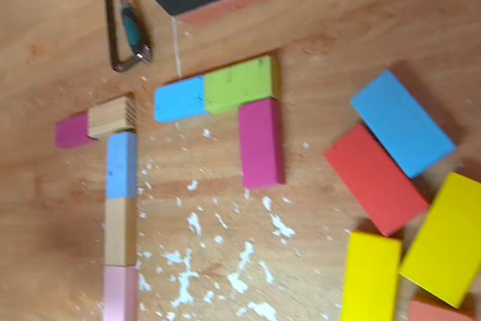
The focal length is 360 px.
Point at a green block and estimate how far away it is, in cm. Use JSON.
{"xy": [243, 83], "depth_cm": 28.2}
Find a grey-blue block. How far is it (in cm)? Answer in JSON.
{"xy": [411, 136], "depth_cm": 21.1}
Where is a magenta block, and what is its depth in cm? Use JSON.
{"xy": [257, 114], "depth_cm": 27.1}
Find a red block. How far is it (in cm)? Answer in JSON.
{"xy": [386, 192], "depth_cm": 21.3}
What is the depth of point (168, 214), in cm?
33.1
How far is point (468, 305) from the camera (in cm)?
19.7
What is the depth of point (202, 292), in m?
0.30
